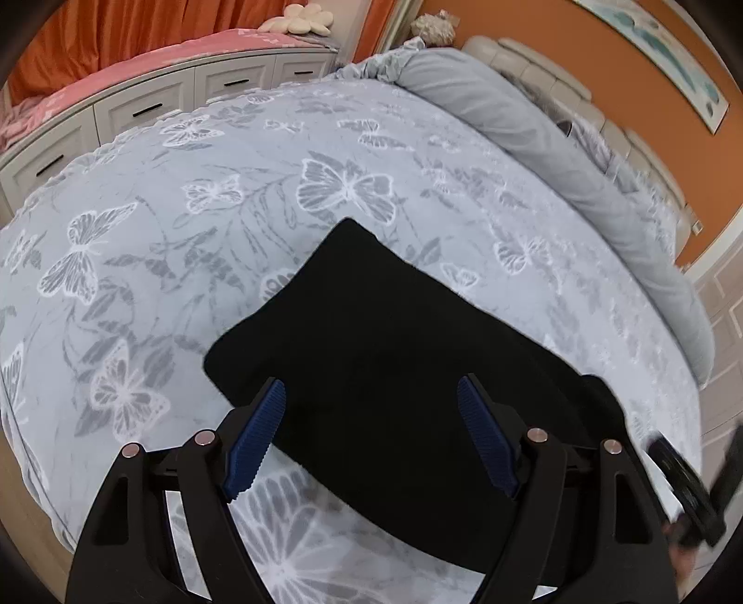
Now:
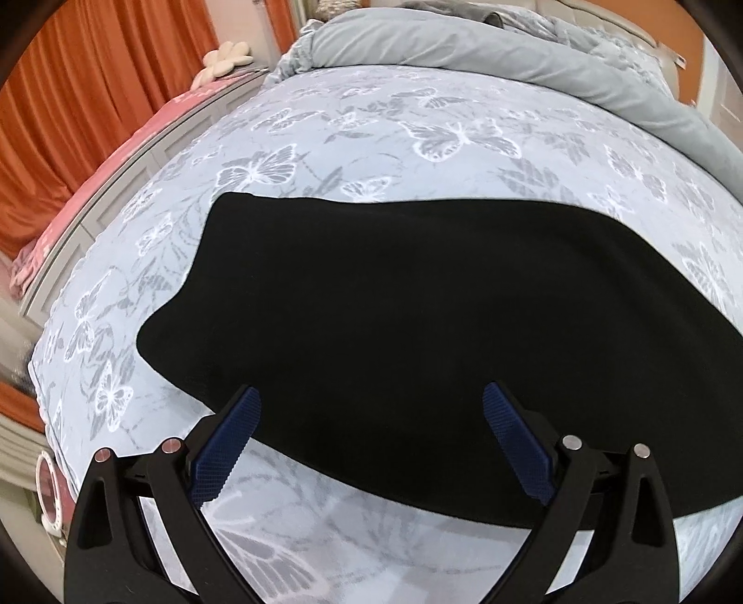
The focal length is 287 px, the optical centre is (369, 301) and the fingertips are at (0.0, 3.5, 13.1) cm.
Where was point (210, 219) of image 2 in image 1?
[330, 242]
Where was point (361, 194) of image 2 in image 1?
[457, 283]
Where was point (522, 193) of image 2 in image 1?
[558, 333]
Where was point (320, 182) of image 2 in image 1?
[421, 246]
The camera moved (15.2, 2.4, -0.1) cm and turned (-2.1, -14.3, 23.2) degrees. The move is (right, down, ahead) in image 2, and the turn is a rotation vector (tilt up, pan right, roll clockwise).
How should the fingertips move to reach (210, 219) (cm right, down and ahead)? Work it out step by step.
Match in image 1: (330, 242)
Lens distortion: too large to triangulate
Estimated depth: about 21.9 cm
Right of the camera: about -14.1 cm
Down from the camera: about -7.4 cm
Offset = (right, down, depth) - fingertips = (-14.1, -7.4, 21.9) - (0.0, 3.5, 13.1) = (-14.1, -10.9, 8.8) cm
Between the fingers? no
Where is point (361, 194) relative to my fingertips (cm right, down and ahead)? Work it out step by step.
Match in image 1: (457, 283)
Lens distortion: small
Without the rotation = (457, 283) rotated by (2.1, 14.3, -23.2) degrees = (523, 217)
Shift in x = 523 - 361 = 162 px
Pixels from centre = 523 - 369 = 154 px
Depth = (focal length * move right - pixels from centre * move ahead) / shift = (287 * 15.2 - 154 * (-0.1)) / 162 = (4362.4 - (-15.4)) / 162 = 4377.8 / 162 = 27.0 cm
Right of the camera: about -0.8 cm
Down from the camera: about -10.6 cm
Offset = (right, down, depth) - fingertips = (-0.8, -10.6, 27.0) - (0.0, 3.5, 13.1) = (-0.8, -14.1, 13.9) cm
Between the fingers? no
